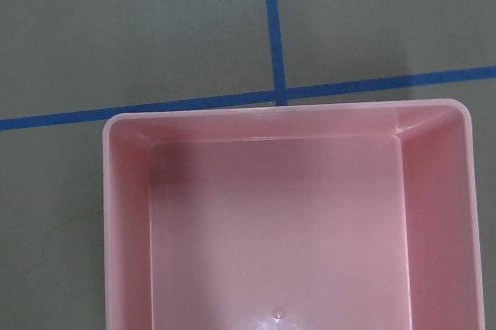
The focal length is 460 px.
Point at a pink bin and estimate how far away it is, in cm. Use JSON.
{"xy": [281, 250], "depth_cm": 40.2}
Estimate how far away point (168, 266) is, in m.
0.410
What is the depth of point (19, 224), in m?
0.428
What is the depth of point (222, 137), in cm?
39.6
